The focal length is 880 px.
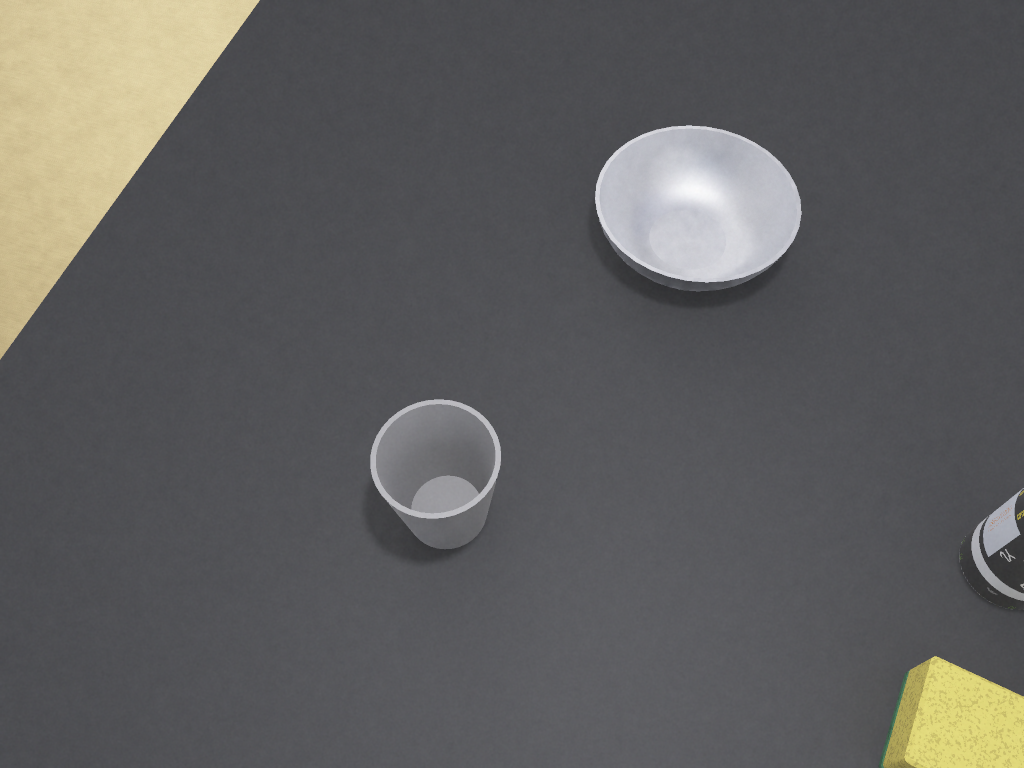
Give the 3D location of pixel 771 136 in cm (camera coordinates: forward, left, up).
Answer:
(70.6, -20.8, 19.9)

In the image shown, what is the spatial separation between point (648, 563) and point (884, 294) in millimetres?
269

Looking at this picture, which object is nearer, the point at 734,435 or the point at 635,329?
the point at 734,435

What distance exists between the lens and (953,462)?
0.56 metres

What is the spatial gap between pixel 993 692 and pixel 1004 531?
8.4 centimetres

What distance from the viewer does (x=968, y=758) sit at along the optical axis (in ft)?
1.44

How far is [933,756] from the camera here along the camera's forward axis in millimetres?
439

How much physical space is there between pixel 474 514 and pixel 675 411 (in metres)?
0.17

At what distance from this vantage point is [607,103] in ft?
2.38

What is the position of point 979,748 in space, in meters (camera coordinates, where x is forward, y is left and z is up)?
(0.441, -0.234, -0.183)

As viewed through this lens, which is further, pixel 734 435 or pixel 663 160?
pixel 663 160

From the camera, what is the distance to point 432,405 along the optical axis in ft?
1.64

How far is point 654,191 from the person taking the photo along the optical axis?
0.67 metres

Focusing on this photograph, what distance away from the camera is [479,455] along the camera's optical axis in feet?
1.71

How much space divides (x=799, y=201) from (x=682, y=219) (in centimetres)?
8.7

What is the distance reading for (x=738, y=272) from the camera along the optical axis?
624 mm

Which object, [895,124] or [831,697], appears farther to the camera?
[895,124]
